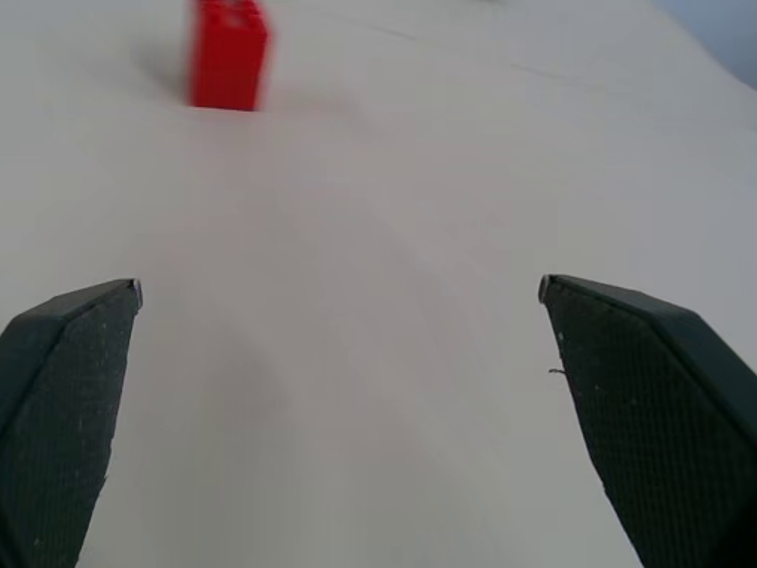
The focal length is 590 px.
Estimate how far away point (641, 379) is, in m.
0.074
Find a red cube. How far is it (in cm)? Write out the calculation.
Pixel: (228, 49)
Edges: (190, 47), (268, 50)
Apparent span = sqrt((268 - 190)**2 + (50 - 47)**2) = 78 px
Physical span ~ 3.1 cm
Distance from the camera = focal length * physical span / apparent span = 590 * 3.1 / 78 = 23.4 cm
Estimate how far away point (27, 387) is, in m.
0.064
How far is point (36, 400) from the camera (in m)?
0.065
